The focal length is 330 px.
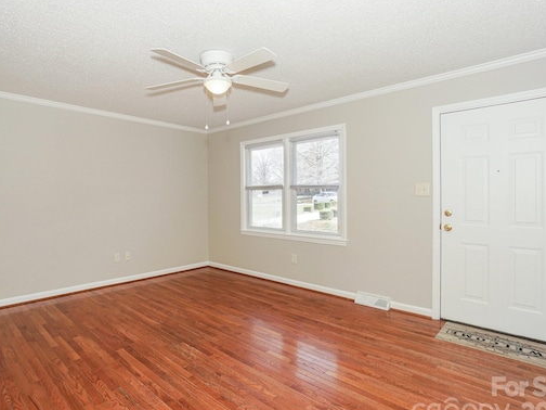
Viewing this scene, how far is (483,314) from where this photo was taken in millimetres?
3128

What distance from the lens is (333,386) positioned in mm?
2179

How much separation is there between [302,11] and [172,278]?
13.5ft

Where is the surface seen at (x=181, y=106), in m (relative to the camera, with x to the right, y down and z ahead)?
(-1.20, -1.28, 4.21)

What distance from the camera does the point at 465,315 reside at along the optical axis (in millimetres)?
3225

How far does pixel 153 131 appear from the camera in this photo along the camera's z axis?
498 cm

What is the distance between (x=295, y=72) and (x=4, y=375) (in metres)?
3.40

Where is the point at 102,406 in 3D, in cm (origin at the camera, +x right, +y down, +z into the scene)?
(-105, 123, 192)

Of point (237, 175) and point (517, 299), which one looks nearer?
point (517, 299)

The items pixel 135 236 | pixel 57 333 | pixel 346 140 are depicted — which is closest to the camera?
pixel 57 333

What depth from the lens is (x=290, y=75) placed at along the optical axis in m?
3.22

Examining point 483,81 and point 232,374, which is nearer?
point 232,374

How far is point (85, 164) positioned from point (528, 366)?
16.5ft

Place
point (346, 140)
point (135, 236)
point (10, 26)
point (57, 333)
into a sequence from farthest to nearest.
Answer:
1. point (135, 236)
2. point (346, 140)
3. point (57, 333)
4. point (10, 26)

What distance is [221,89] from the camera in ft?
8.29

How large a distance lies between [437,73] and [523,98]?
75 cm

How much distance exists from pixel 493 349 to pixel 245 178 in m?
3.76

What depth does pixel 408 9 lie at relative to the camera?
84.6 inches

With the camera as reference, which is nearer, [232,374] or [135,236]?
[232,374]

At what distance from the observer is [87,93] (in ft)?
11.9

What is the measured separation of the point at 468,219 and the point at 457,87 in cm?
126

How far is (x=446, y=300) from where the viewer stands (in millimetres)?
3325

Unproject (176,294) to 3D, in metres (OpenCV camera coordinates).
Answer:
(-1.27, 1.16, 4.16)
